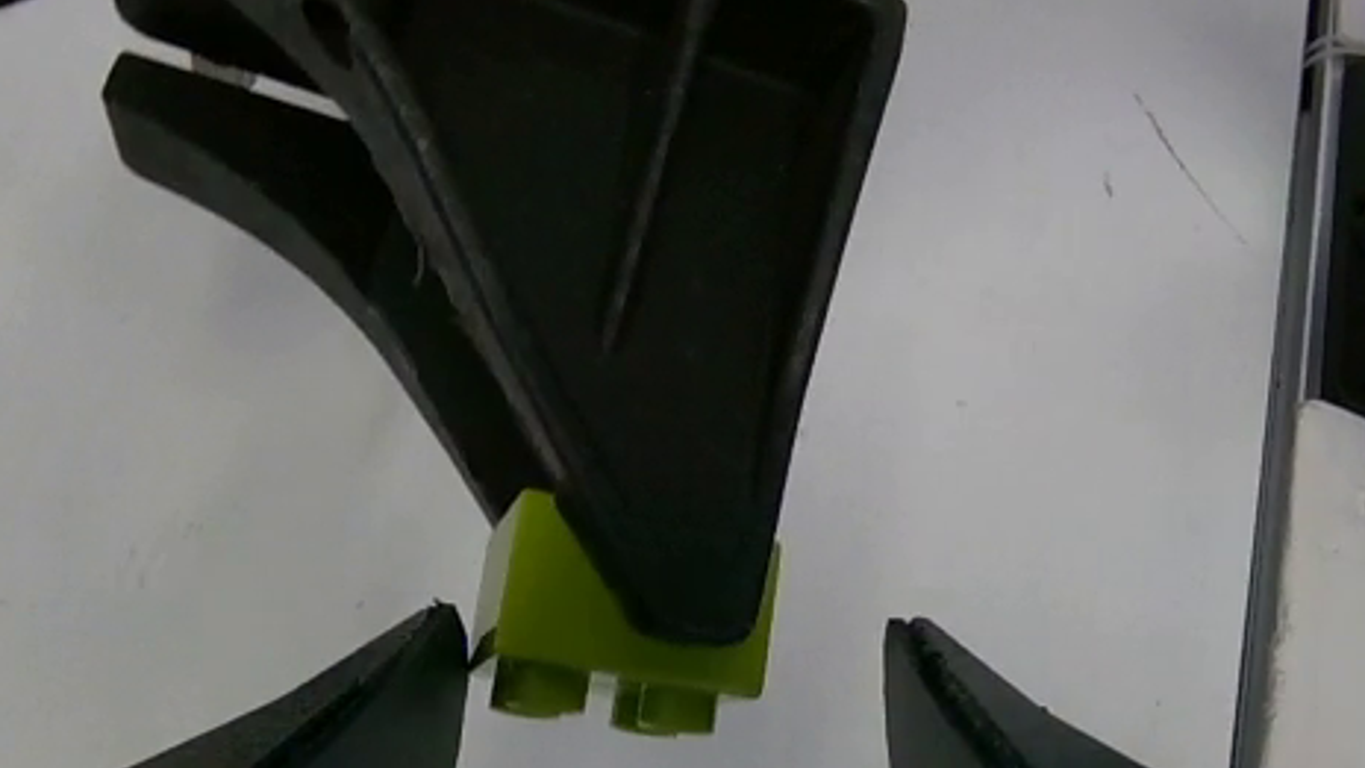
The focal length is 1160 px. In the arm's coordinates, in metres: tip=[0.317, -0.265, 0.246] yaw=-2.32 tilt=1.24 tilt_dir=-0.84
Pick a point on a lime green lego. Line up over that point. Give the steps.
Lime green lego: at (554, 628)
Where the gripper would land: (671, 638)
Error right in the image: about -0.017 m
Error up in the image: about -0.004 m
Image right, in the arm's axes = (cos(yaw), sin(yaw)) = (cos(-2.32), sin(-2.32)) = (-0.681, -0.732)
Image up, in the arm's axes = (-sin(yaw), cos(yaw)) = (0.732, -0.681)
Move = error right * image right + error up * image up = -0.017 * (-0.681, -0.732) + (-0.004) * (0.732, -0.681) = (0.009, 0.015) m
Target = tip + move = (0.317, -0.265) + (0.009, 0.015) = (0.326, -0.250) m
Length of the move = sqrt(0.009^2 + 0.015^2) = 0.017 m
Already lined up (within 0.02 m)? 0.017 < 0.02, so yes
